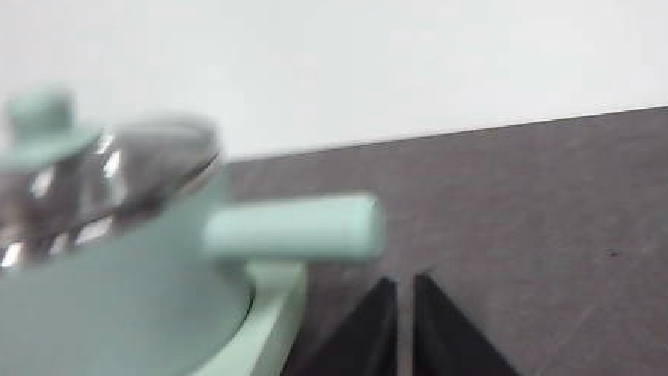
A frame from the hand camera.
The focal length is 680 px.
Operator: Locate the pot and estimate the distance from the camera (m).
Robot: (74, 298), 0.29 m
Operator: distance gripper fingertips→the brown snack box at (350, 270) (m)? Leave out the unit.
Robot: not visible
